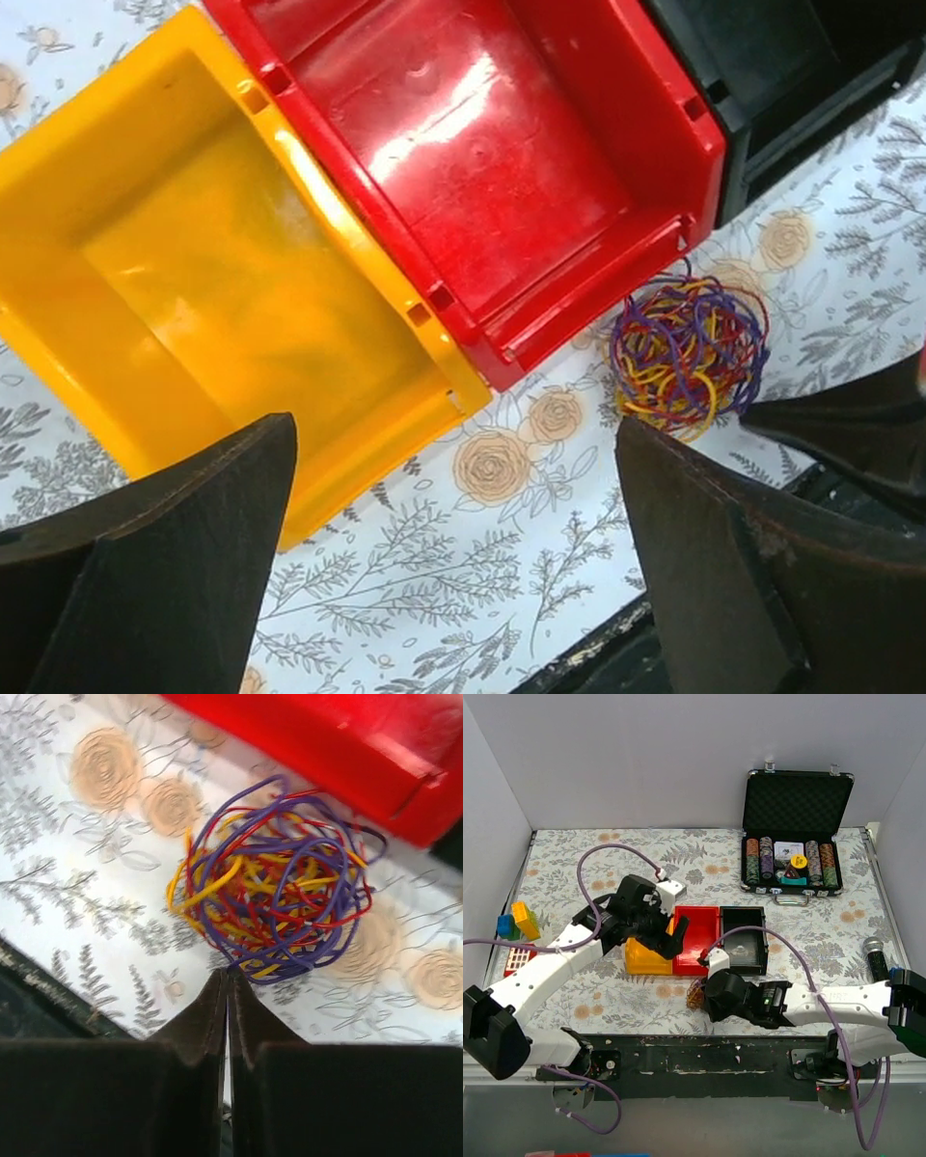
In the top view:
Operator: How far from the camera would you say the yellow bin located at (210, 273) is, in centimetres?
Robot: approximately 27.8 cm
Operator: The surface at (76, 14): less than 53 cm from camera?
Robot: yes
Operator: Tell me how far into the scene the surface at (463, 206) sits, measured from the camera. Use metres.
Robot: approximately 0.286 m
